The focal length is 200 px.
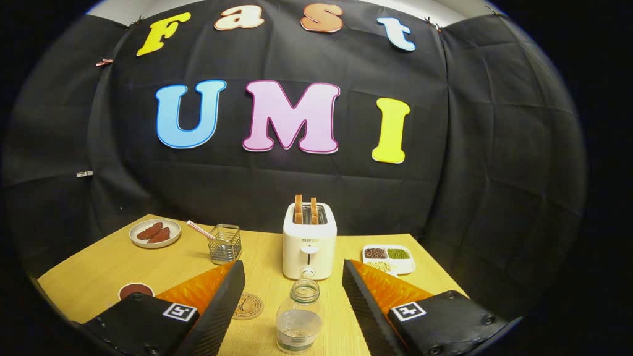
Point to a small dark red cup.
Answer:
[135,288]

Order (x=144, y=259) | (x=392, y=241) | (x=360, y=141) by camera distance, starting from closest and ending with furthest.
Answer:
(x=144, y=259) < (x=392, y=241) < (x=360, y=141)

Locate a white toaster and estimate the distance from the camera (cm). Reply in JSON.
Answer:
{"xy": [309, 241], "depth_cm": 39.5}

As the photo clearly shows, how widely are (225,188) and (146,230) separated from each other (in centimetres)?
36.0

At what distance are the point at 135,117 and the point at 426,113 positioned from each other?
1.329 m

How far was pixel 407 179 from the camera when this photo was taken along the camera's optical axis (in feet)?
2.646

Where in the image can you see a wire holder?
[224, 244]

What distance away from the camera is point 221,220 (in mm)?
726

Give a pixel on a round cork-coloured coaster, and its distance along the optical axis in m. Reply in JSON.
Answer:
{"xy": [250, 306], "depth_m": 0.309}

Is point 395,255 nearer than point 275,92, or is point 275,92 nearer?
point 395,255

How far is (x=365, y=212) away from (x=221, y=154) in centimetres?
60.8

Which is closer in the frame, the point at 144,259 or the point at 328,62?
the point at 144,259

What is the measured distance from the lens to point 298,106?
2.276 feet

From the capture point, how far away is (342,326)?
279mm

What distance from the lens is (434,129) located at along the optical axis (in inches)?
31.94

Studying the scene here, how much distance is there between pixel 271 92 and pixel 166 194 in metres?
0.644

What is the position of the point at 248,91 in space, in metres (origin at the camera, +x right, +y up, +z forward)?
(-0.243, 0.370, 0.659)

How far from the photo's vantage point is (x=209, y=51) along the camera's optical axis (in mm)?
609

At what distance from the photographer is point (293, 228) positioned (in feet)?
1.343

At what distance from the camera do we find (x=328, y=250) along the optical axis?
41.0 cm

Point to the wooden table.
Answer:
(99, 272)

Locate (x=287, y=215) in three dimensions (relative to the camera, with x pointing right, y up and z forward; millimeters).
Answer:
(-71, -105, 481)

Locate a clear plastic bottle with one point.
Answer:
(298,320)
